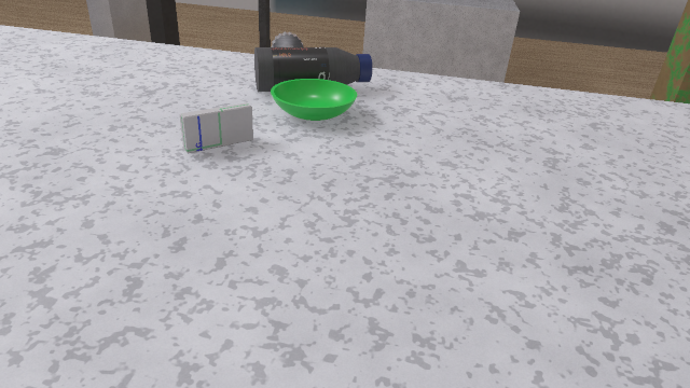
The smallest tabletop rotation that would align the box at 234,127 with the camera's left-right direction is 34°.
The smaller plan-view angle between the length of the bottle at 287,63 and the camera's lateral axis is 14°.
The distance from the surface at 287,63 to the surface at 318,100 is 0.05 meters.
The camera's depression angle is 31°.
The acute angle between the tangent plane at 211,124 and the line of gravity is 0°.
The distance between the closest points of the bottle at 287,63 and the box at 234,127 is 0.09 meters.
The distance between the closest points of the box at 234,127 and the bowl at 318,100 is 0.04 meters.
